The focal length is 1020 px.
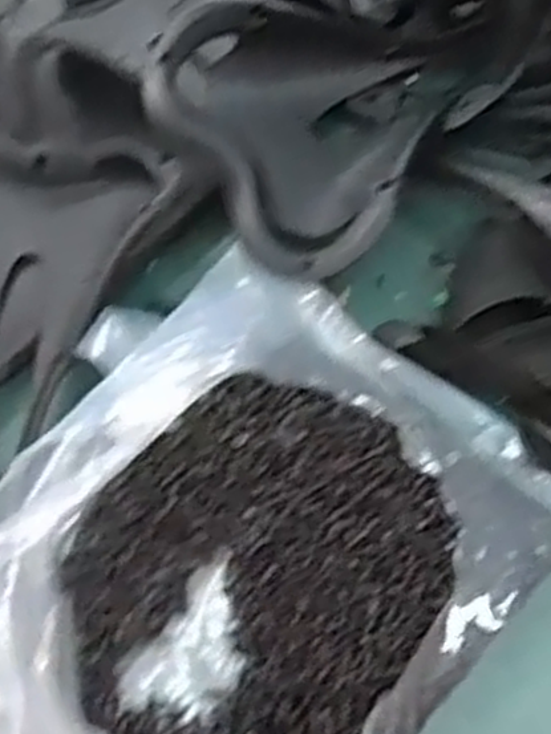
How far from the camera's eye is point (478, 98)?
1.787ft

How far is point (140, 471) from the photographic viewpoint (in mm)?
450

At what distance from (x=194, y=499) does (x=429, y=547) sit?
0.105m

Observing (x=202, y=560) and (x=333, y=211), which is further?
(x=333, y=211)

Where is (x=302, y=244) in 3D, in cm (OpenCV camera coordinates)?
(1.3, -6.1, 52.0)

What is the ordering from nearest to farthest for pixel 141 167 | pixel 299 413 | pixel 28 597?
pixel 28 597 → pixel 299 413 → pixel 141 167

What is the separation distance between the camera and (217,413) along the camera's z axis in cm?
47.0

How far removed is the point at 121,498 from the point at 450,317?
0.195m

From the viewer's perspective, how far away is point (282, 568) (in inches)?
17.16

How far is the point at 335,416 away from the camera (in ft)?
1.561

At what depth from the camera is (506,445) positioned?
0.479 m

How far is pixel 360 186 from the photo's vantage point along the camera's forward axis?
0.512 m

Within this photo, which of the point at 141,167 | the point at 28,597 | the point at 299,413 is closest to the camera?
the point at 28,597

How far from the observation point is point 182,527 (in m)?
0.442

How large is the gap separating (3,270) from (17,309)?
0.079 ft

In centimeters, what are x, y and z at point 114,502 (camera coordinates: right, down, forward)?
(-7.1, 6.0, 44.4)

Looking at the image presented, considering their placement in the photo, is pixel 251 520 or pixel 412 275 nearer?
pixel 251 520

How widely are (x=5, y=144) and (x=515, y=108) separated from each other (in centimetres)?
27.8

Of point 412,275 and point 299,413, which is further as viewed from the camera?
point 412,275

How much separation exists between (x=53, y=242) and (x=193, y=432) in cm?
13.8

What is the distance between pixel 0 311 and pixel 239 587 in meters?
0.190

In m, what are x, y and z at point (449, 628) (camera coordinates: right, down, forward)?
(0.074, 0.112, 0.431)

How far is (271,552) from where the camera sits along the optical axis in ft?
1.441
